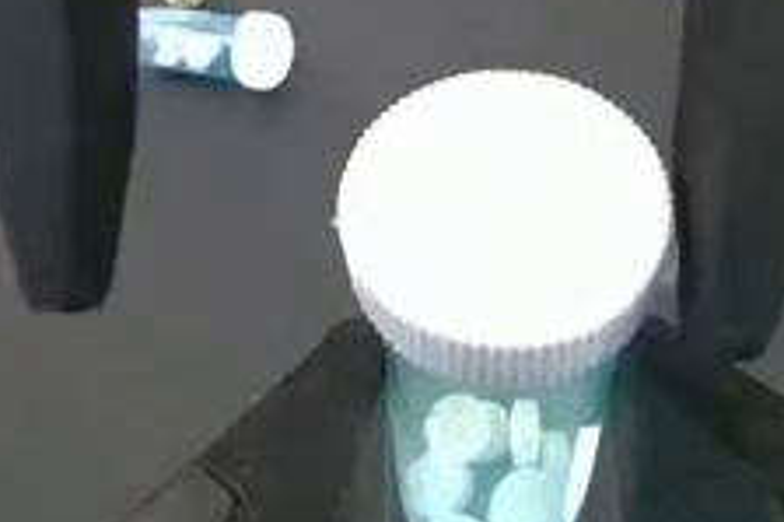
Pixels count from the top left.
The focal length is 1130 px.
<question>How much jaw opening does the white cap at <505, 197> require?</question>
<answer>2.7 centimeters</answer>
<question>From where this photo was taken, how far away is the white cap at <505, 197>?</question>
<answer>9.5 centimeters</answer>
